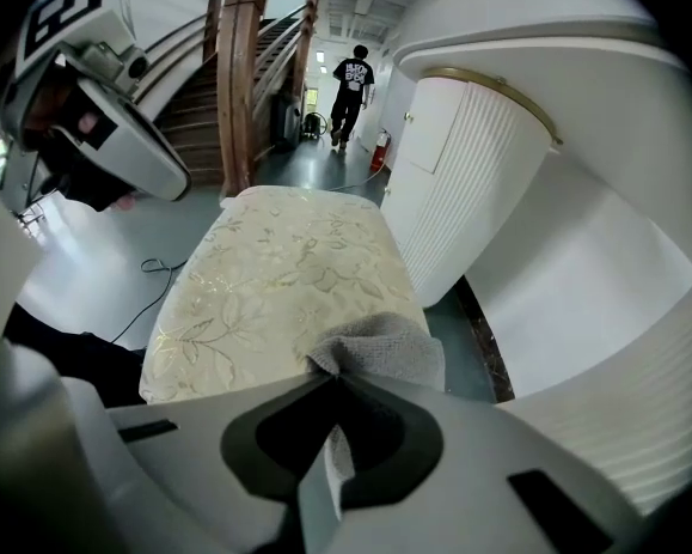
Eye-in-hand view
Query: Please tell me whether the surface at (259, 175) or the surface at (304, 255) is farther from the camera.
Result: Comparing the surface at (259, 175) with the surface at (304, 255), the object at greater depth is the surface at (259, 175).
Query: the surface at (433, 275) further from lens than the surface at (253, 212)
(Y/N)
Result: Y
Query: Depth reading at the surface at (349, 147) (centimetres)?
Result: By my estimate, the surface at (349, 147) is 270.9 centimetres from the camera.
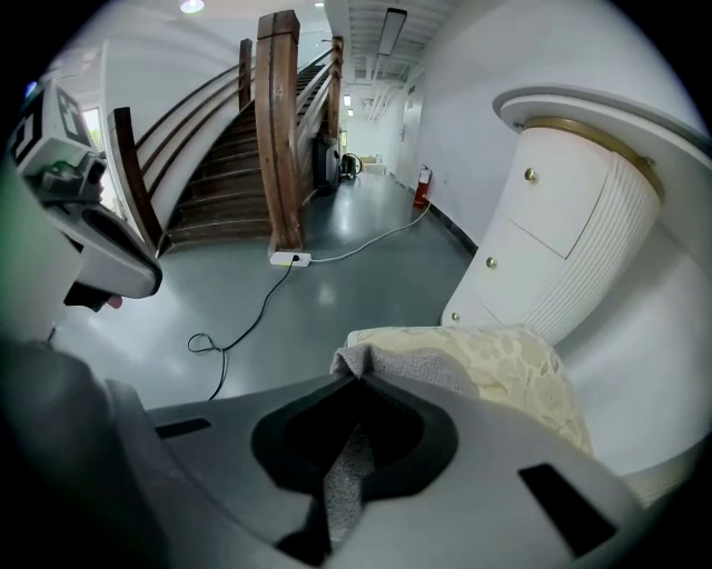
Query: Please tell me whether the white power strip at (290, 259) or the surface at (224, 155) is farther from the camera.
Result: Comparing the white power strip at (290, 259) with the surface at (224, 155), the object at greater depth is the surface at (224, 155).
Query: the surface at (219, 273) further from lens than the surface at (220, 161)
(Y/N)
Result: N
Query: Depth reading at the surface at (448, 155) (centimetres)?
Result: By my estimate, the surface at (448, 155) is 127.9 centimetres from the camera.
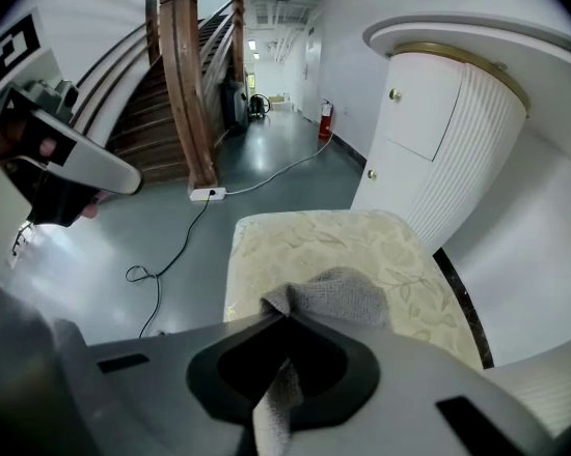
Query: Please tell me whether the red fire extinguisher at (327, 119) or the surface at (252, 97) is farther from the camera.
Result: Comparing the red fire extinguisher at (327, 119) with the surface at (252, 97), the object at greater depth is the surface at (252, 97).
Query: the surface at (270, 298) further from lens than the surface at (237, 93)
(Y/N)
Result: N
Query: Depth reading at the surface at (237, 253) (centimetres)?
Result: By my estimate, the surface at (237, 253) is 15.4 centimetres from the camera.
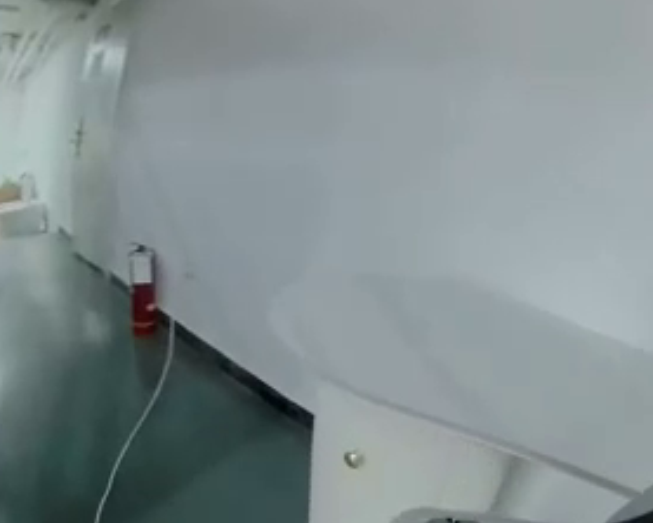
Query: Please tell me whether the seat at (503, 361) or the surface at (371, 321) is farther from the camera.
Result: Comparing the seat at (503, 361) with the surface at (371, 321), the object at greater depth is the surface at (371, 321).
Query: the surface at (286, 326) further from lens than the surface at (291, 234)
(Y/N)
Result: N
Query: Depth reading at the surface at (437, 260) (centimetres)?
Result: By my estimate, the surface at (437, 260) is 91.5 centimetres from the camera.
